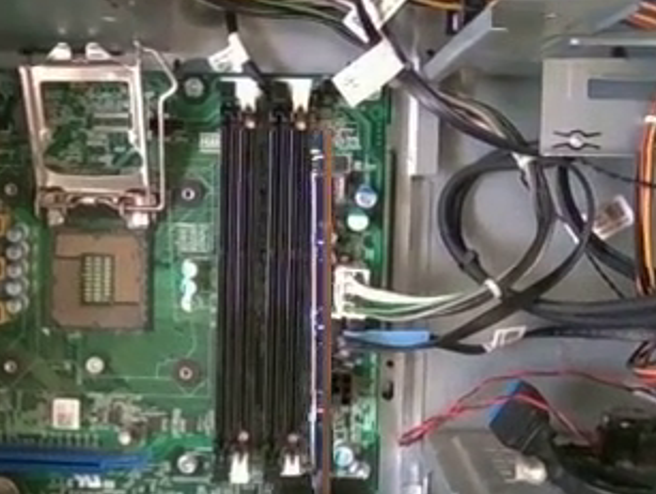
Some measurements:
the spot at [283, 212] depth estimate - 34.3 centimeters
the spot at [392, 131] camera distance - 35.6 centimeters
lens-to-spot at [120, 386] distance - 35.3 centimeters
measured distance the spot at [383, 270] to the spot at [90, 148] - 13.2 centimeters
